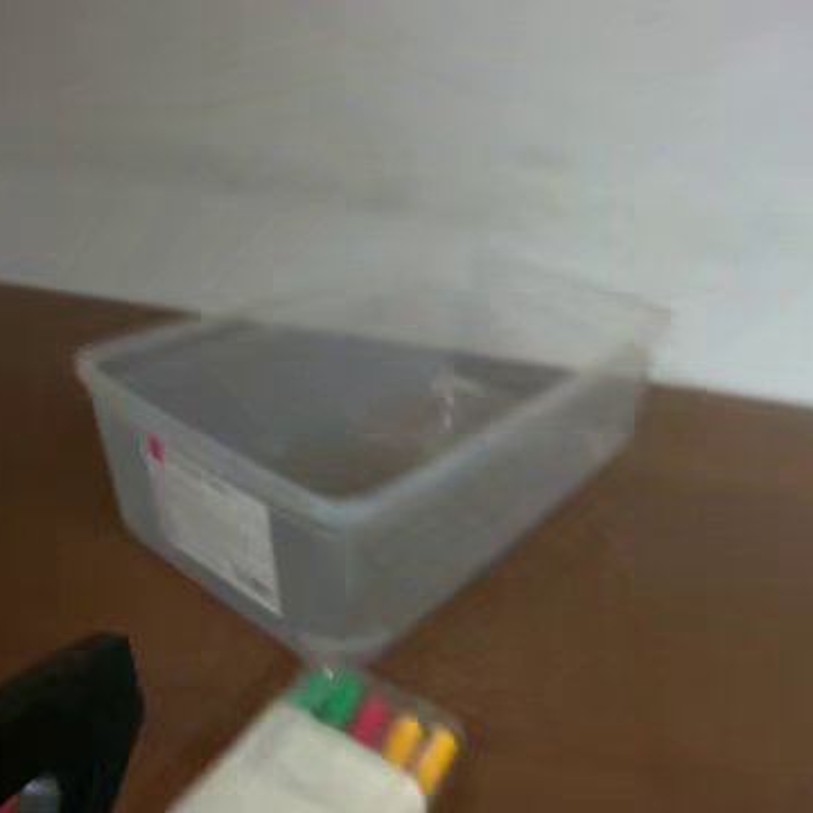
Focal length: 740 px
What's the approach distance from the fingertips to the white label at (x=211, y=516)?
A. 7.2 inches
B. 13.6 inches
A

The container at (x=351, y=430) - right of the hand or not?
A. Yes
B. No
B

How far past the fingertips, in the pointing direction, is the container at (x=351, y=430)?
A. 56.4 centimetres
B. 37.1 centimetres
B

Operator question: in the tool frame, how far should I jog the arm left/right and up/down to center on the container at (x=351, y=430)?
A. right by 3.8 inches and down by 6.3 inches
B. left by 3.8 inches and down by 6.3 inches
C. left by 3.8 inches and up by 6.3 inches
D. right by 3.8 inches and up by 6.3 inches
B

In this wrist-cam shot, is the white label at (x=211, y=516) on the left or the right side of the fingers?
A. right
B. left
B

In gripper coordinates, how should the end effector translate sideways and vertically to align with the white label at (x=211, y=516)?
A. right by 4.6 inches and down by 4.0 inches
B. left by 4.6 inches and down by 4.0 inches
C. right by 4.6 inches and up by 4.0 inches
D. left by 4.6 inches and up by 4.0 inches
B

